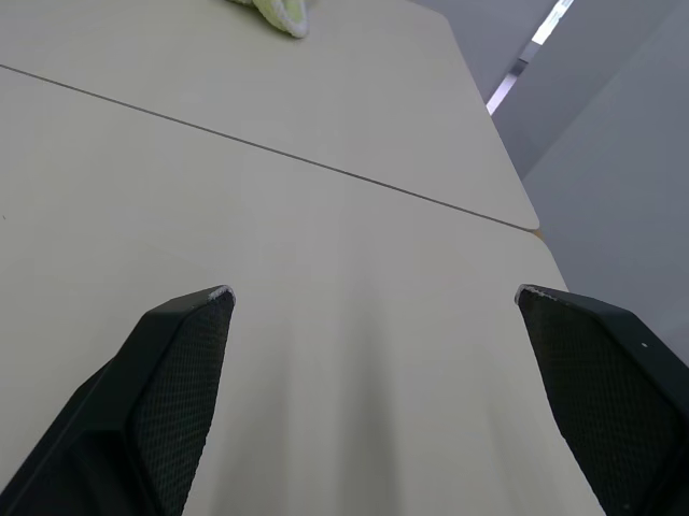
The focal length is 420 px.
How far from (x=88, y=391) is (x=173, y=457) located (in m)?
0.02

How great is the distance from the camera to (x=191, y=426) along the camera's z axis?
0.07 m

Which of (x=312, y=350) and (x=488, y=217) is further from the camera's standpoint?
(x=488, y=217)

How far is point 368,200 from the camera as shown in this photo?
0.26 m

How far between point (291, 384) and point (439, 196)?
0.593 ft

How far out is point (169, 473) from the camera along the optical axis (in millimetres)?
65

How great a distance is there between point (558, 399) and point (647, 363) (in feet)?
0.08

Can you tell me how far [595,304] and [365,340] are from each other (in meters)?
0.12

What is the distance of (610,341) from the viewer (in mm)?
68

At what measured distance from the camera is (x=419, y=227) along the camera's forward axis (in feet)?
0.84

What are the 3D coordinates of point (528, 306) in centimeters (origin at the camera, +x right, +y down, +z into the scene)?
(4.3, 1.1, 9.9)

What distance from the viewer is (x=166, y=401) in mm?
64

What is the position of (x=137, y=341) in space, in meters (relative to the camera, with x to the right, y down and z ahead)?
(-0.033, 0.013, 0.067)

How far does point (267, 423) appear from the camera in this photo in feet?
0.49

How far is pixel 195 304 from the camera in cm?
7.9

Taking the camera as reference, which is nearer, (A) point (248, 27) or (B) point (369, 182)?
(B) point (369, 182)

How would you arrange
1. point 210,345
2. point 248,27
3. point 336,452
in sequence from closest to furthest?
point 210,345 < point 336,452 < point 248,27

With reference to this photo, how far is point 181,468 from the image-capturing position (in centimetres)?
6.9

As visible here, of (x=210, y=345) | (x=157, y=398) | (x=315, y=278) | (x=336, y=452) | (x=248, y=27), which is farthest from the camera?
(x=248, y=27)

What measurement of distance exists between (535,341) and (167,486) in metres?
0.08

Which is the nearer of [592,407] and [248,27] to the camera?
[592,407]

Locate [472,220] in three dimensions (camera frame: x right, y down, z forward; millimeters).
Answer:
(84, -26, 280)

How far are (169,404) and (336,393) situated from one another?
109 millimetres
